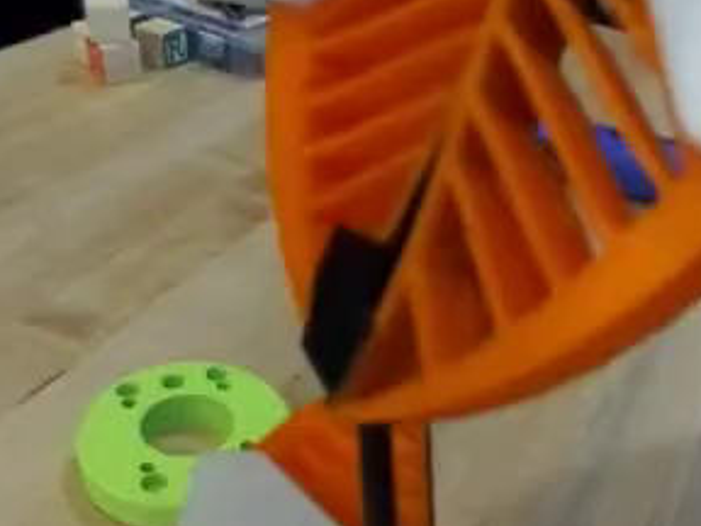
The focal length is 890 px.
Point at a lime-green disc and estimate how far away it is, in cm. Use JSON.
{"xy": [183, 410], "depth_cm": 38.7}
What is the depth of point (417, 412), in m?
0.13
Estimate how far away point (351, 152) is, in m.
0.15
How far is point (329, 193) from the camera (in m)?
0.15
